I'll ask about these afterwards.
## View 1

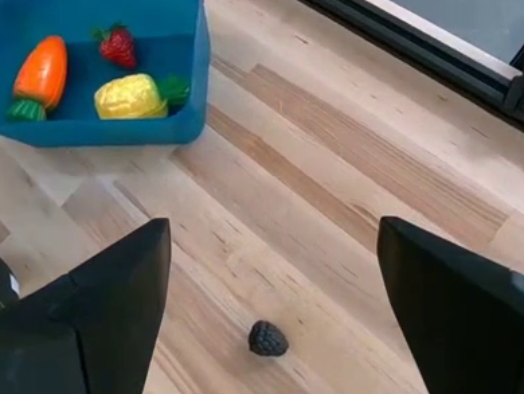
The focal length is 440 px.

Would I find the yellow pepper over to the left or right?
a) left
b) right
a
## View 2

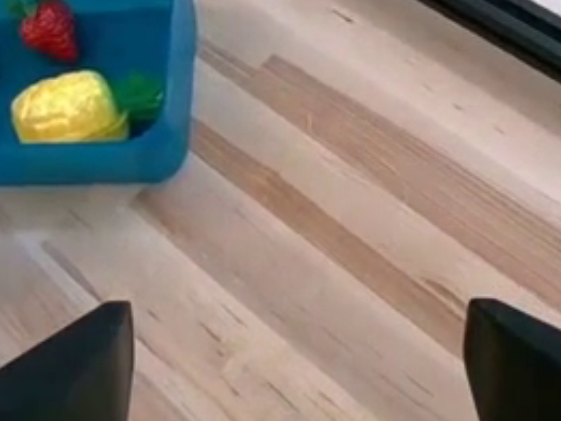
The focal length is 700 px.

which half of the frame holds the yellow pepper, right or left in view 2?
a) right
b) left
b
